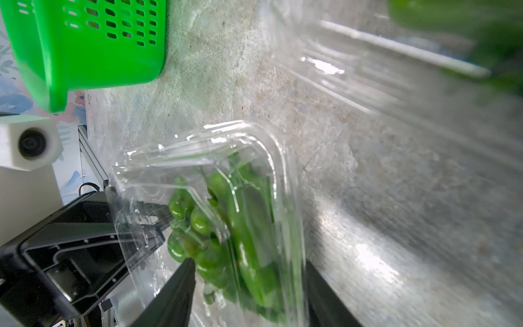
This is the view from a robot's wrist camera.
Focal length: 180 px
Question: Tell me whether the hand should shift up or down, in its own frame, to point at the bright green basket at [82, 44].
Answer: Up.

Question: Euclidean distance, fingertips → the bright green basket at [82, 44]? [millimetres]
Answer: 182 mm.

